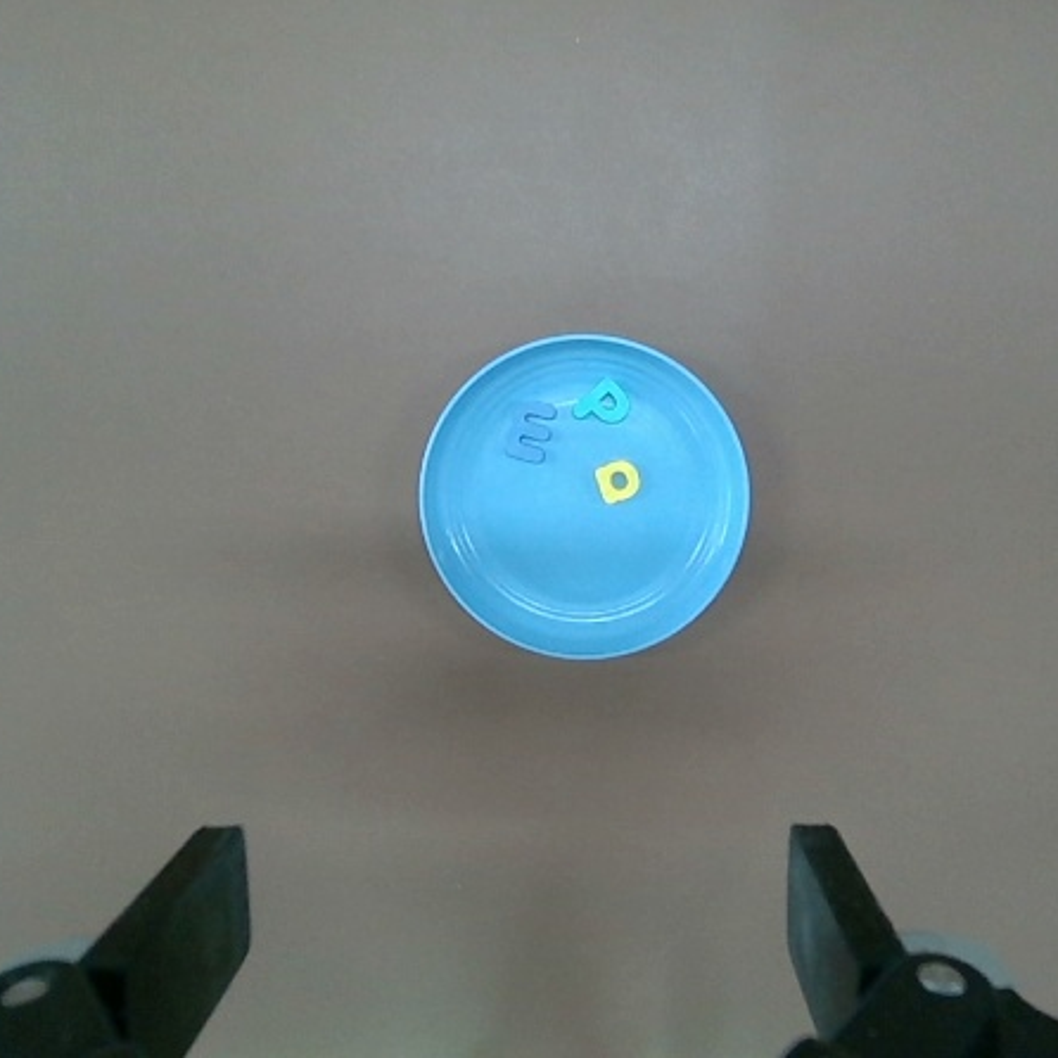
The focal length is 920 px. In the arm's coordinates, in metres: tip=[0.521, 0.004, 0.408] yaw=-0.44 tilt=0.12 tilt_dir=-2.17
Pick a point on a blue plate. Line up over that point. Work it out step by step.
Blue plate: pixel (584, 487)
Spot straight below the gripper: (574, 464)
Offset right in the image ≈ 0.006 m
Offset up in the image ≈ -0.014 m
Image right, in the arm's axes = (cos(yaw), sin(yaw)) = (cos(-0.44), sin(-0.44)) = (0.905, -0.426)
Image up, in the arm's axes = (-sin(yaw), cos(yaw)) = (0.426, 0.905)
Move = offset right × image right + offset up × image up = 0.006 × (0.905, -0.426) + (-0.014) × (0.426, 0.905) = (-0.001, -0.015) m
Target = tip + move = (0.521, 0.004) + (-0.001, -0.015) = (0.520, -0.011) m
Distance to move = √((-0.001)² + (-0.015)²) = 0.015 m
Lined up before the move (within 0.02 m)? 0.015 < 0.02, so yes
